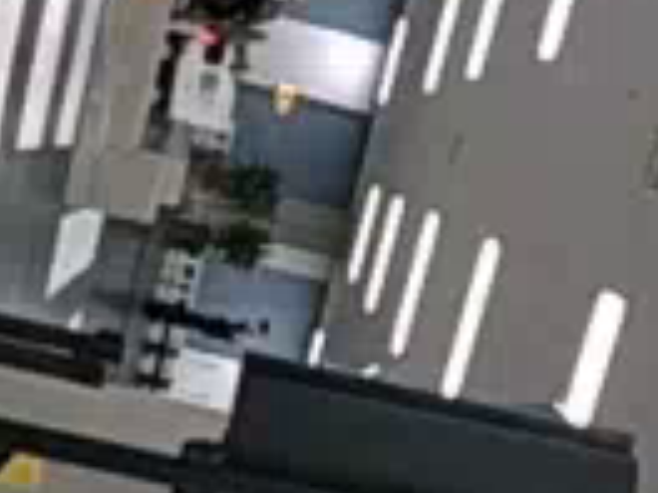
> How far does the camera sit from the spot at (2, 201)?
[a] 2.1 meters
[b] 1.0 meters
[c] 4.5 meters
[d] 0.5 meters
[c]
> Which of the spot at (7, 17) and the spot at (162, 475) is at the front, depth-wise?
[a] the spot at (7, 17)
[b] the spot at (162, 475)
[b]
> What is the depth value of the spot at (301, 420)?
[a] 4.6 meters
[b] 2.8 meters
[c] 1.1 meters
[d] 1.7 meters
[d]
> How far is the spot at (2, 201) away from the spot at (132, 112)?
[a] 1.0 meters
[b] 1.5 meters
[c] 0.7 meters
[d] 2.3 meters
[b]
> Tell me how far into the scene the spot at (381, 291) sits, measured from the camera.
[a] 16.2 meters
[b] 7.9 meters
[b]
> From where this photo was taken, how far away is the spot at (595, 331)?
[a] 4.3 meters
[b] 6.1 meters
[a]
